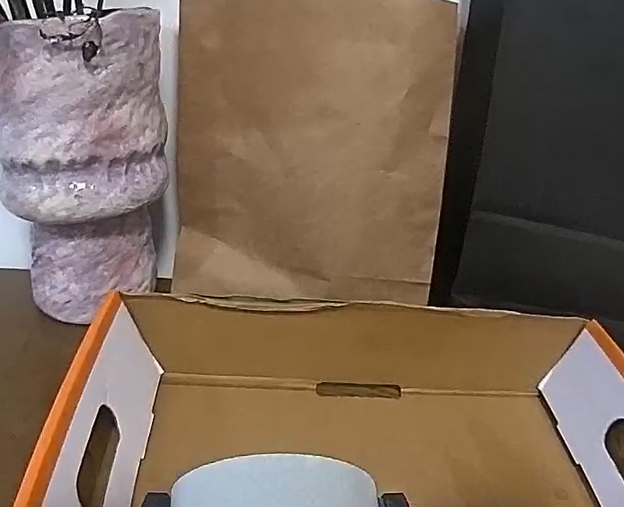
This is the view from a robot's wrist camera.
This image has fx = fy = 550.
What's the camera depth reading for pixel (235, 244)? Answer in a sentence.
Pixel (235, 244) sits about 42.9 centimetres away.
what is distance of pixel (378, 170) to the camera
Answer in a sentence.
The camera is 39.1 centimetres from pixel (378, 170).
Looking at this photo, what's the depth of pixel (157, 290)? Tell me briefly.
Looks like 46.5 centimetres.
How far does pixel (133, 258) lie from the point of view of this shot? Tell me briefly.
Somewhere near 41.4 centimetres.
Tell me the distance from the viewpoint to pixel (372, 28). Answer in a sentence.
It's 36.4 centimetres away.
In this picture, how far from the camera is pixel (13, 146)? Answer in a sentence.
That's 33.6 centimetres.
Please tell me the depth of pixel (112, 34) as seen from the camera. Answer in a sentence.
I'd say 32.4 centimetres.
